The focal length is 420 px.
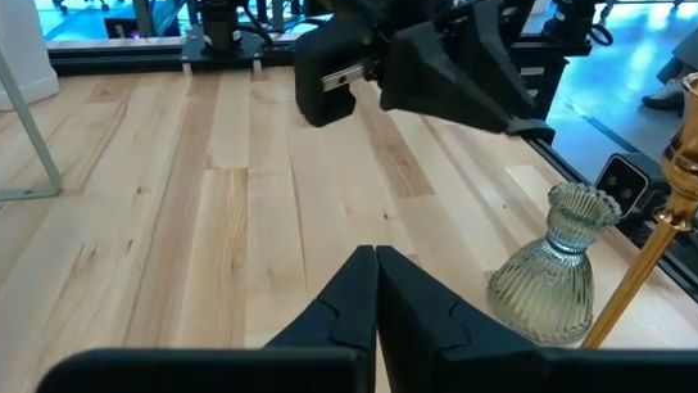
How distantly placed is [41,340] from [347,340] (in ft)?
0.99

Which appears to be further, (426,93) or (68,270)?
(68,270)

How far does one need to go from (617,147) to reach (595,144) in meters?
0.11

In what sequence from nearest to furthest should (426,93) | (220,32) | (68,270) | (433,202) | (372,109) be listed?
(426,93) < (68,270) < (433,202) < (372,109) < (220,32)

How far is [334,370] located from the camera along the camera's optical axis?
35 millimetres

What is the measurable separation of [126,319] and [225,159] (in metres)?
0.21

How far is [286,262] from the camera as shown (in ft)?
1.09

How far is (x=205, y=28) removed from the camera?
64.4 cm

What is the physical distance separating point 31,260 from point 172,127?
0.766 feet

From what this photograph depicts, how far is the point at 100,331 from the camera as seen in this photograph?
0.28 meters

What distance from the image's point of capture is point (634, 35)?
3734 millimetres

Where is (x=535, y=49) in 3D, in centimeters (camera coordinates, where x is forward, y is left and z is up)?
(74.6, -33.3, 26.3)

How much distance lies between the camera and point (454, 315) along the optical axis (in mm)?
68

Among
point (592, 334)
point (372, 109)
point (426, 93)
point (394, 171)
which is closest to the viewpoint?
point (592, 334)

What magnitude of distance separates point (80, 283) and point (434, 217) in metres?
0.30

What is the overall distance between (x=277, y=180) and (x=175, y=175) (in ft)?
0.35

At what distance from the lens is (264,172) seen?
1.433 feet

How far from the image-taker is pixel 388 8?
273 millimetres

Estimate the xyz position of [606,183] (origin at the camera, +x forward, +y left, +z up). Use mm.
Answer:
(384, -236, 12)

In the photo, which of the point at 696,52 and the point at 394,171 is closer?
the point at 394,171

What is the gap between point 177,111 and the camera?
1.811ft

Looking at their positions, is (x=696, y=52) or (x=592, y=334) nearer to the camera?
(x=592, y=334)

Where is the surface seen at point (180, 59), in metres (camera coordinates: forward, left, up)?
(0.646, 0.267, 0.216)
